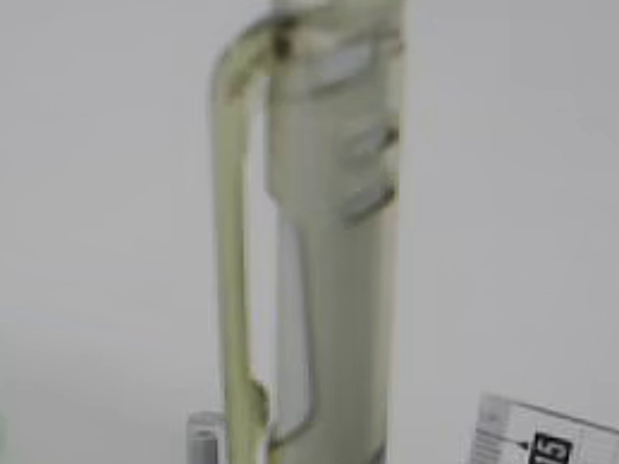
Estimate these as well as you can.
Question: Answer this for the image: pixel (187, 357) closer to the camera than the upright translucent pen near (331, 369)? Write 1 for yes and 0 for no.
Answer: 0

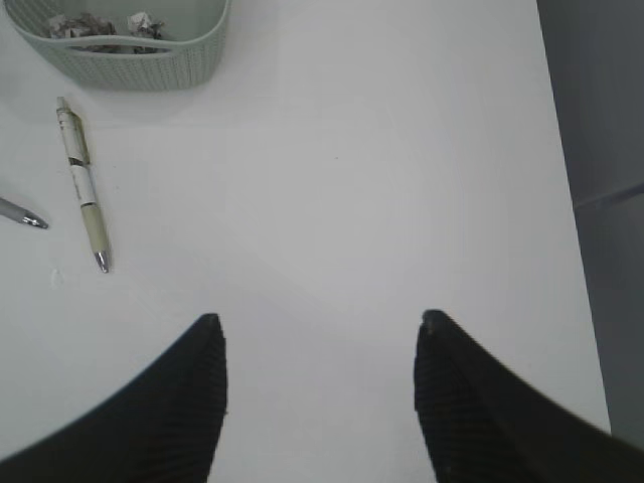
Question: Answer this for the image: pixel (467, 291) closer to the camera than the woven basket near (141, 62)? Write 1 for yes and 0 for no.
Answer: 0

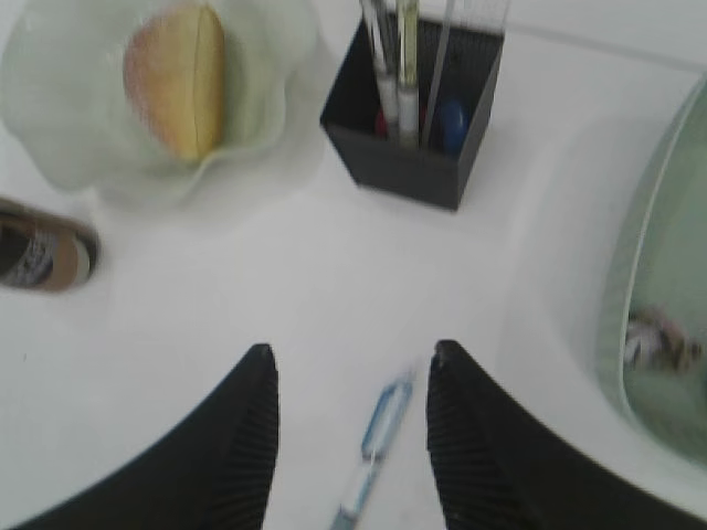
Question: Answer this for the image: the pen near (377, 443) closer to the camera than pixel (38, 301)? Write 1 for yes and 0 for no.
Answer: 1

